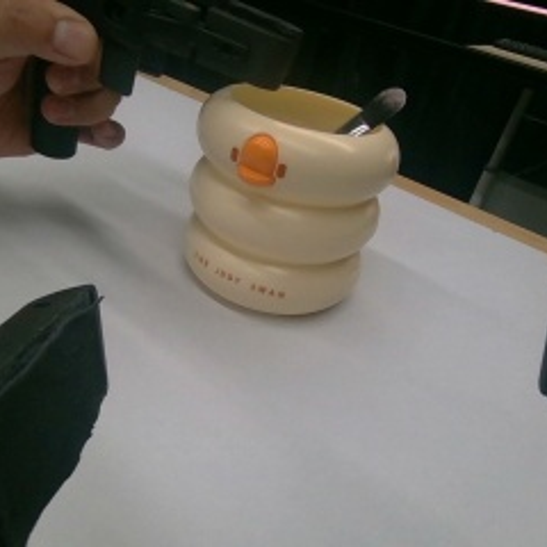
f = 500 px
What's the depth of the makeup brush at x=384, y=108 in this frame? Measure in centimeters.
25.1 centimeters

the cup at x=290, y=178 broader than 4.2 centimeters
Yes

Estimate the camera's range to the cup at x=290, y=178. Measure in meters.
0.214 meters

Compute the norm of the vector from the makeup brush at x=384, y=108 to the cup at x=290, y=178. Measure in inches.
2.9 inches

